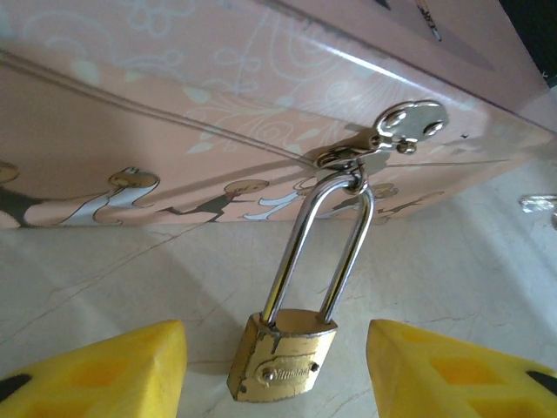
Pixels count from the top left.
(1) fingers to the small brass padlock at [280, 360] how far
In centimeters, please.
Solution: ~1.0 cm
